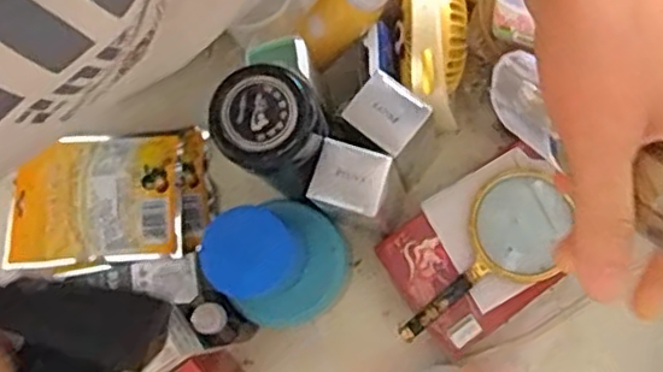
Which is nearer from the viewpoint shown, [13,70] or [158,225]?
[13,70]

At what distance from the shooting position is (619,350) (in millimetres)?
595

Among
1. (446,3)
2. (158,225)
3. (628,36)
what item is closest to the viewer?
(628,36)

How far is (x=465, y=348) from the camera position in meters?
0.595

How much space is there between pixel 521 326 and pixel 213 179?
294mm

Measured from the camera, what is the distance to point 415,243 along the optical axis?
0.612 m

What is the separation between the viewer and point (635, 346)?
591 millimetres

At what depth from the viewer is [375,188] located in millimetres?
502

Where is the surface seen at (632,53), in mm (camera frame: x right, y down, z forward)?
(95, -42, 224)

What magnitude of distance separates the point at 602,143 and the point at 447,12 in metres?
0.322

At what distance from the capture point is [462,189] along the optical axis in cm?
60.7

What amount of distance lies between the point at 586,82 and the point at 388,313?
1.390 feet

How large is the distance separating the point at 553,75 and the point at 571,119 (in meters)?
0.016

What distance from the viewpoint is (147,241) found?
2.121 ft

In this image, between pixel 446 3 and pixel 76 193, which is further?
pixel 76 193

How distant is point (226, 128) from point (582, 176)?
0.921ft

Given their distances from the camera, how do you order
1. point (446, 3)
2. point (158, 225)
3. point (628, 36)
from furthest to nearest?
point (158, 225)
point (446, 3)
point (628, 36)

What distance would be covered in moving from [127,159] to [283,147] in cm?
23.6

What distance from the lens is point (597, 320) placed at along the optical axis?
0.609 meters

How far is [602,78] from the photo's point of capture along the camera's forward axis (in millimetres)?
227

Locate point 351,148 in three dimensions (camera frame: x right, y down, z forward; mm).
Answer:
(14, -25, 504)

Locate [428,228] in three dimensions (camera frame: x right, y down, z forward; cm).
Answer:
(8.1, 3.5, 61.2)
